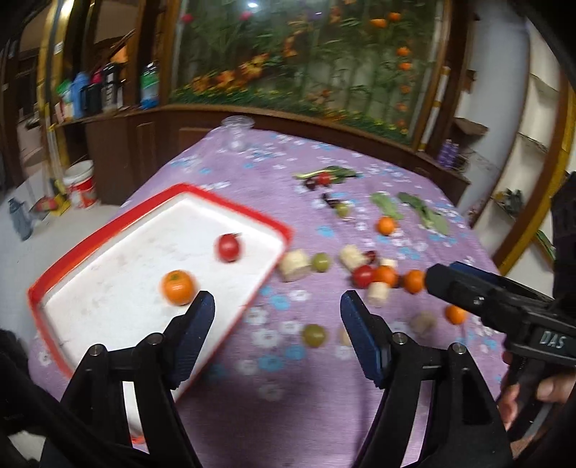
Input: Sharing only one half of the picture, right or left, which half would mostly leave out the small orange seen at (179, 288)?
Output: Right.
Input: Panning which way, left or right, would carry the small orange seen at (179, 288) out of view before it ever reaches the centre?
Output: Right.
